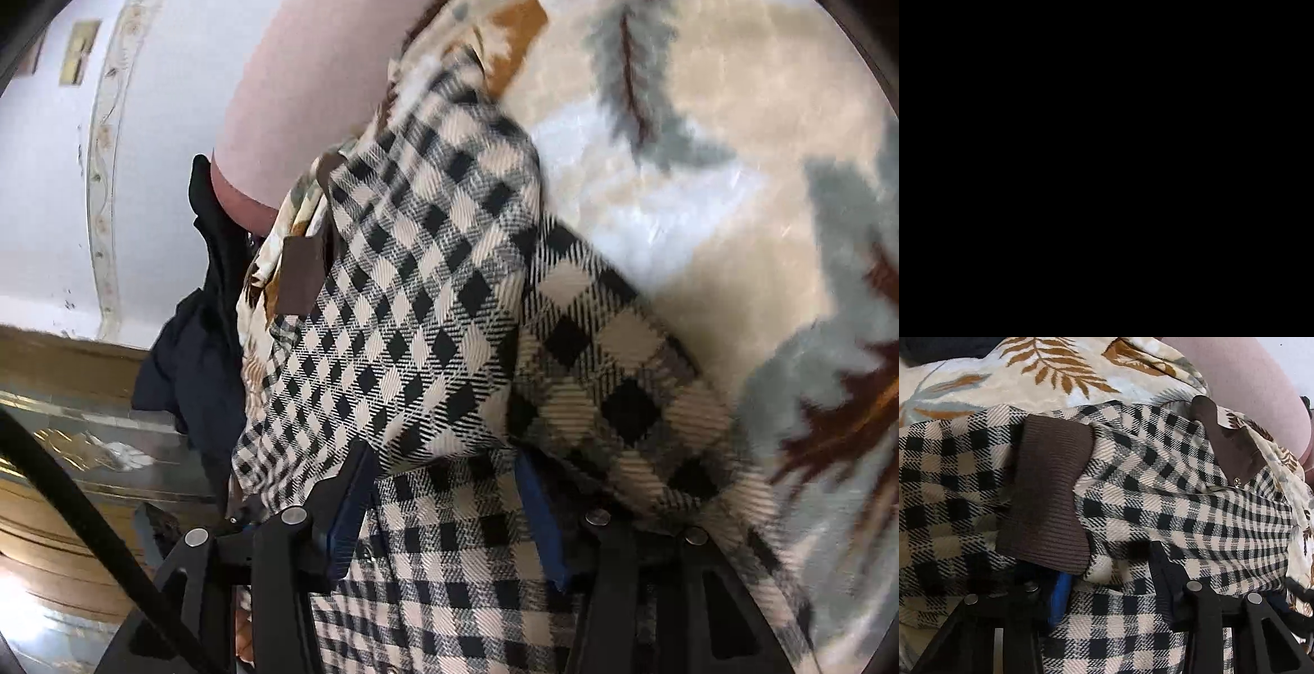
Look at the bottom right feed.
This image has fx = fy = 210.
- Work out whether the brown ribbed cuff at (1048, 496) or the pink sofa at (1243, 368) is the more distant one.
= pink sofa
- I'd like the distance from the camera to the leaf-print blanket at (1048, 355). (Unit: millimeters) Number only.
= 181
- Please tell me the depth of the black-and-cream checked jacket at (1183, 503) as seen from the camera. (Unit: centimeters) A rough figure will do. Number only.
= 17
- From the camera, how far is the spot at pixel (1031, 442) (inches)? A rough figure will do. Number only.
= 4
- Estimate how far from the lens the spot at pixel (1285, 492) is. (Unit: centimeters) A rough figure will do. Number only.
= 40
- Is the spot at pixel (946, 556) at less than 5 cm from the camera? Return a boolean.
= False
